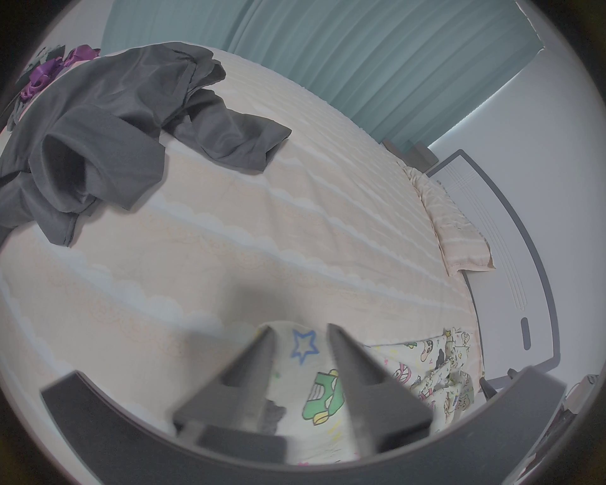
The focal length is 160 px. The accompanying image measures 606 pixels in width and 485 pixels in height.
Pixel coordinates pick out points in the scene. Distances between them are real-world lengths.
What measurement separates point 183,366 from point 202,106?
0.978ft

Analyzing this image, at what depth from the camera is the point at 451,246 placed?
52.8 centimetres

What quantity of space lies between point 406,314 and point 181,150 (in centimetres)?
38.5

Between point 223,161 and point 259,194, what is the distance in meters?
0.057

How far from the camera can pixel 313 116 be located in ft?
1.444

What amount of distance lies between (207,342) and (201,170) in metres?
0.161

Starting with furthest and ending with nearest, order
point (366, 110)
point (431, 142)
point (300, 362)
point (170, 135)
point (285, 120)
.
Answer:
point (431, 142), point (366, 110), point (285, 120), point (170, 135), point (300, 362)

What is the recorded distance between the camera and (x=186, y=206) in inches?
4.95

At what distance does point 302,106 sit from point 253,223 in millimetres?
535

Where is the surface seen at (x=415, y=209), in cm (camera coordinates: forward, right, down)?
(57.5, 45.8, -13.6)

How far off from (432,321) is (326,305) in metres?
0.297

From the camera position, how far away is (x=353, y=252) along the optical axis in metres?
0.215

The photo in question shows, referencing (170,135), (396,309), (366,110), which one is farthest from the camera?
(366,110)

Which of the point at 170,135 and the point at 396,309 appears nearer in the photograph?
the point at 170,135

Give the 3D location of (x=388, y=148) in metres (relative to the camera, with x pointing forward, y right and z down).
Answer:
(1.195, 0.740, -0.810)

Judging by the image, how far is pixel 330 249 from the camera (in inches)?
7.61

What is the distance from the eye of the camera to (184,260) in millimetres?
107

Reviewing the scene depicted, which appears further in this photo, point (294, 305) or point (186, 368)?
point (294, 305)

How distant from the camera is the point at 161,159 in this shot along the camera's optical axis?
0.114 metres

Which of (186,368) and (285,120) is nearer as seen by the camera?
(186,368)

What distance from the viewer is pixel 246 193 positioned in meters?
0.166

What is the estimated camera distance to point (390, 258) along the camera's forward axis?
0.881 feet

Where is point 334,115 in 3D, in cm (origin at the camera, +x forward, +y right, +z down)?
(64.1, 15.0, -59.5)
